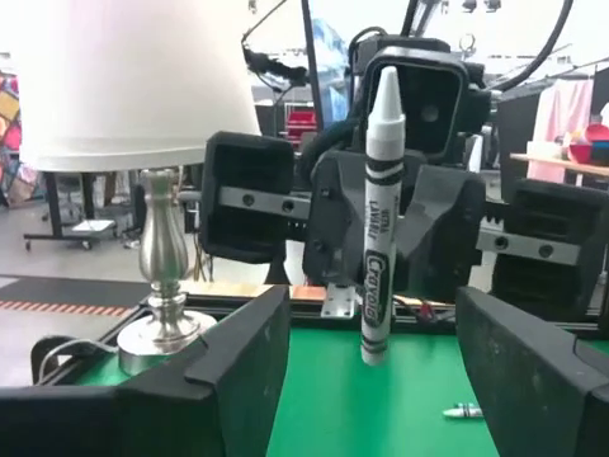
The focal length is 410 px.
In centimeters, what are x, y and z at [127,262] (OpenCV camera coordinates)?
(-147.9, 28.4, 357.5)

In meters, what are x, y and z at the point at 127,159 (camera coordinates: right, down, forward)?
(-0.161, -0.063, 0.390)

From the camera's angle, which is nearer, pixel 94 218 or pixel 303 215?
pixel 303 215

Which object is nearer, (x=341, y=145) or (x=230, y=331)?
(x=230, y=331)

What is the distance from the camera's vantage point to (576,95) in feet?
11.15

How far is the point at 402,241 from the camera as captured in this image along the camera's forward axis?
5.36 inches

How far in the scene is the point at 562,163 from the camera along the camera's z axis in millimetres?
2364

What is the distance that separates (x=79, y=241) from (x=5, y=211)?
2008mm

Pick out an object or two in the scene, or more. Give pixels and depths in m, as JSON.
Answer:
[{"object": "silvery-white crayon", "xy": [377, 216], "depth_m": 0.111}]

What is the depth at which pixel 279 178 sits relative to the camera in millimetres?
203

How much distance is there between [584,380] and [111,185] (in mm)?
5192

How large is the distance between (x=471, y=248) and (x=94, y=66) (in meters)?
0.37

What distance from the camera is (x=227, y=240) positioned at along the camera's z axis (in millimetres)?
213

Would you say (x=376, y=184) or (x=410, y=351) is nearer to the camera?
(x=376, y=184)

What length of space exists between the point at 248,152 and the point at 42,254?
4237mm

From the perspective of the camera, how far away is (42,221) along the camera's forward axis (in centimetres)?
487.4

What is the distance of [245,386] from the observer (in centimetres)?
7.0

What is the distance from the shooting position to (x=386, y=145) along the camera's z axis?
0.10m
